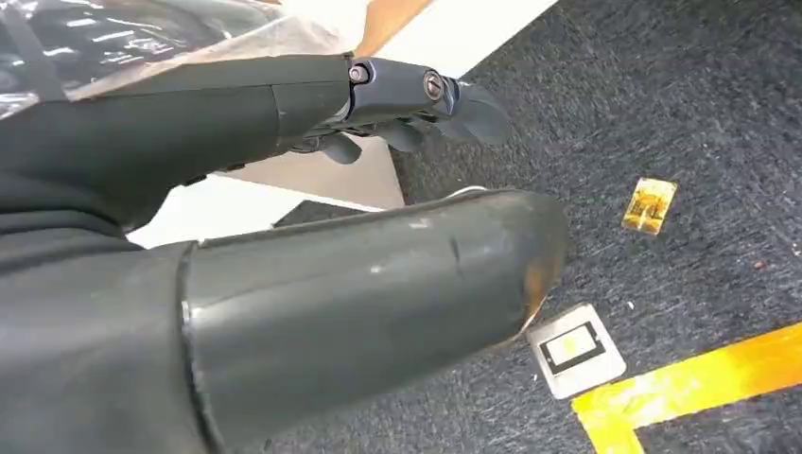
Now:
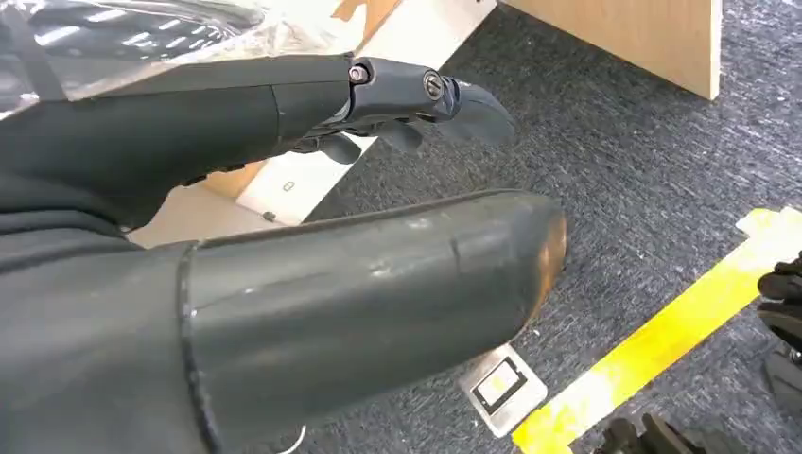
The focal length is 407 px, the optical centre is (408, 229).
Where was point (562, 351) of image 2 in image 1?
[655, 332]
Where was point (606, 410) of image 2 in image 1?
[691, 408]
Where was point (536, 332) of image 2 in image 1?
[630, 304]
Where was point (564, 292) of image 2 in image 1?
[677, 270]
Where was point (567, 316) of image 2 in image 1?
[674, 297]
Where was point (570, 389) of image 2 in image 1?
[654, 374]
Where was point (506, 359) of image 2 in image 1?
[586, 324]
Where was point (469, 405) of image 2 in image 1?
[532, 358]
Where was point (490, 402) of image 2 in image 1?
[556, 361]
